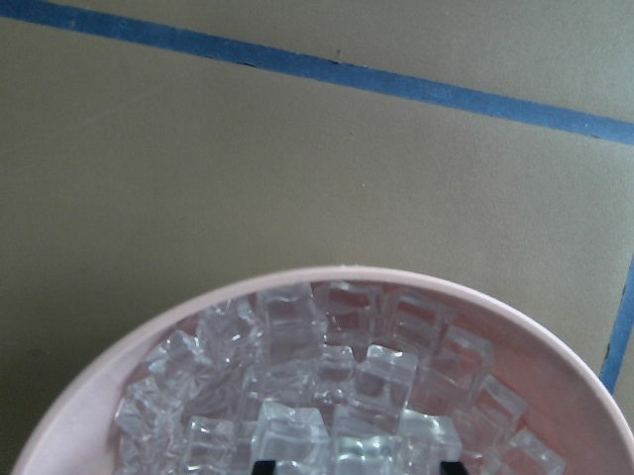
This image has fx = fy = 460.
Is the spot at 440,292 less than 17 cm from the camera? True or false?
True.
